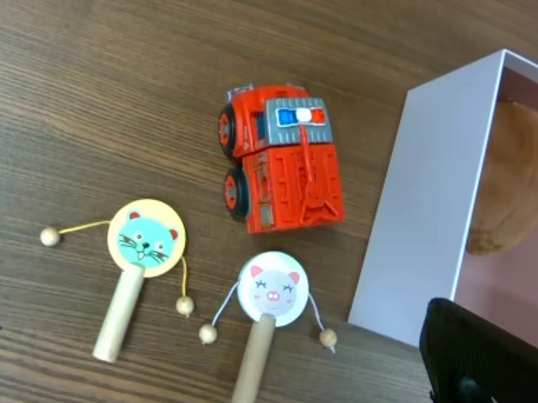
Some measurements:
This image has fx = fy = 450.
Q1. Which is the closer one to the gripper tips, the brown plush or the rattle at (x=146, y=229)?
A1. The rattle

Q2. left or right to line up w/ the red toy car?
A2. Right

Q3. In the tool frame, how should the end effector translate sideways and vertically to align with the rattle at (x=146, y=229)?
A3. 4.0 cm left, 9.4 cm down

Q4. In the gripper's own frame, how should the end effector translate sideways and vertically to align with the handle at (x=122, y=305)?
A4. 5.3 cm left, 12.7 cm down

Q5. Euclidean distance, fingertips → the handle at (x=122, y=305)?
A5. 19.4 cm

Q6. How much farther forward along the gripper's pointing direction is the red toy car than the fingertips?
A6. 16.9 cm

